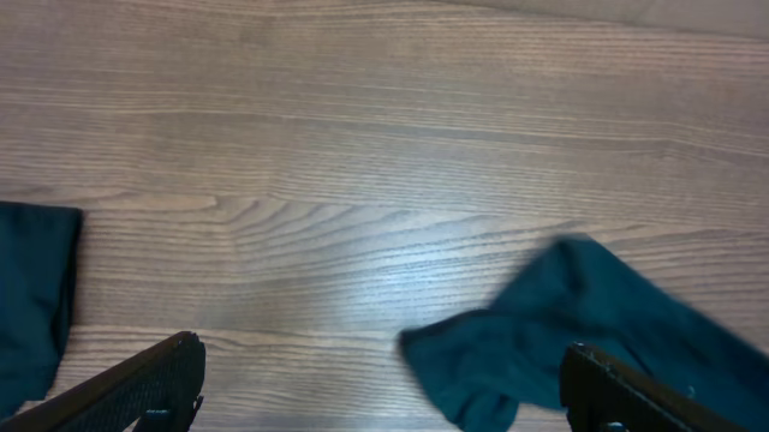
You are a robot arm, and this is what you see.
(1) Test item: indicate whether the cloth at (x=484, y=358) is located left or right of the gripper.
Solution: right
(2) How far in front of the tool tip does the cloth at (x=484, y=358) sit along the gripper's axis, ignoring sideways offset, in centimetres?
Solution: around 19.3cm
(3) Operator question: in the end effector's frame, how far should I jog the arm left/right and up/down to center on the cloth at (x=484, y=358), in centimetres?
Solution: 9.1cm right and 20.1cm down
